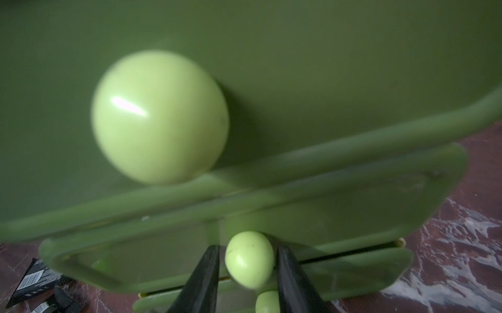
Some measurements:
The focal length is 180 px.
Prompt: Lateral shift needed to align the end effector with the large blurred top knob near column 160, row 116? Reply in plain English.
Response: With respect to the gripper tips, the lateral displacement of the large blurred top knob near column 160, row 116 is 0.7 inches to the left.

Prompt: How far should the fingers shift up or down, in the wrist frame, to be in line with the large blurred top knob near column 160, row 116? Reply in plain English.
Response: In the eye-in-hand camera, the up/down gap between the gripper's aim and the large blurred top knob near column 160, row 116 is 3.1 inches up.

